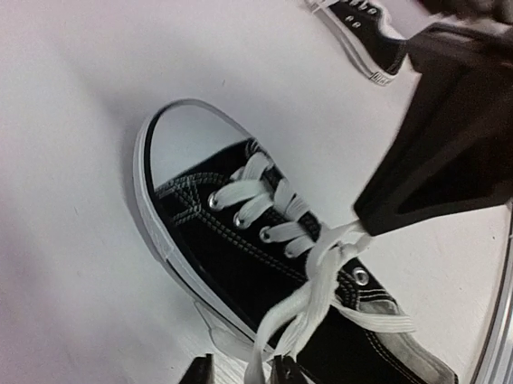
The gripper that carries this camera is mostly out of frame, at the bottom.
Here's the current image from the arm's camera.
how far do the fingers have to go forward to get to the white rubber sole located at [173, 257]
3.0 in
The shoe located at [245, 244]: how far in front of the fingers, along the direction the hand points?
3.1 in
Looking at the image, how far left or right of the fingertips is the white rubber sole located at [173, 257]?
1.6 in left
